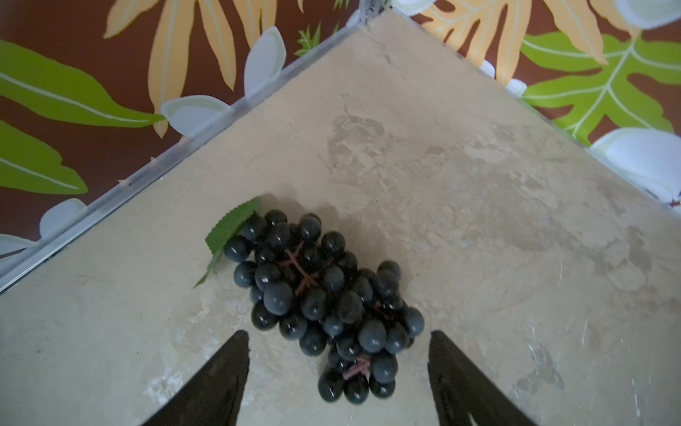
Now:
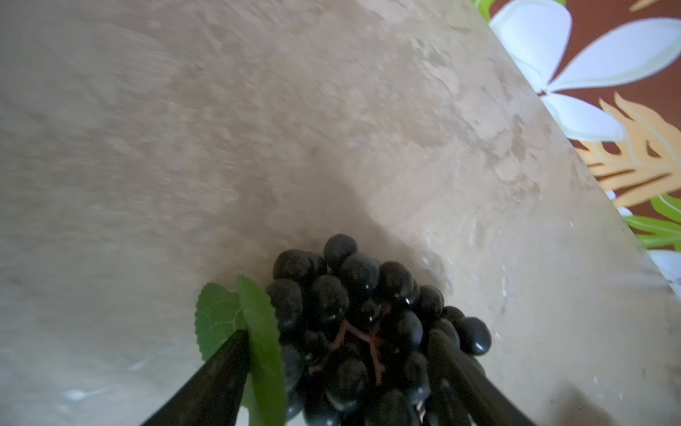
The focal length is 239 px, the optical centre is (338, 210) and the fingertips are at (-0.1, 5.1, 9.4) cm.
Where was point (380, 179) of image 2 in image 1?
[486, 272]
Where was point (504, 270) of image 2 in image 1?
[634, 385]
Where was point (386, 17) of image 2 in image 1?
[488, 160]
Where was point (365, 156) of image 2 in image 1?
[473, 254]
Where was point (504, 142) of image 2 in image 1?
[618, 252]
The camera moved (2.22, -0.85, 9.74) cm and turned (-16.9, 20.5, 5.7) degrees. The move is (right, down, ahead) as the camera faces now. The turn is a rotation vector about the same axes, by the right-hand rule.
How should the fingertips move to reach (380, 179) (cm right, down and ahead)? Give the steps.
Same point in image 1: (486, 272)
Lens distortion: small
With the camera's turn undone = (486, 272) rotated by (16.9, -20.5, -5.7) degrees = (385, 187)
Shift in y = 187 - 179 = 8 px, too small to triangulate
Depth: about 16.4 cm
Right of the camera: about 2.8 cm
Down from the camera: about -2.0 cm
Offset = (right, down, depth) - fingertips = (2.8, -2.0, 16.4) - (-0.1, 5.1, 9.4) = (2.9, -7.1, 7.0) cm
Between the fingers? no
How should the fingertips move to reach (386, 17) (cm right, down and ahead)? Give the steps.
Same point in image 1: (488, 160)
Lens distortion: small, but non-square pixels can throw off triangulation
Depth: about 18.3 cm
Right of the camera: about 3.6 cm
Down from the camera: about -13.8 cm
Offset = (right, down, depth) - fingertips = (3.6, -13.8, 18.3) - (-0.1, 5.1, 9.4) = (3.7, -18.9, 8.9) cm
Between the fingers? no
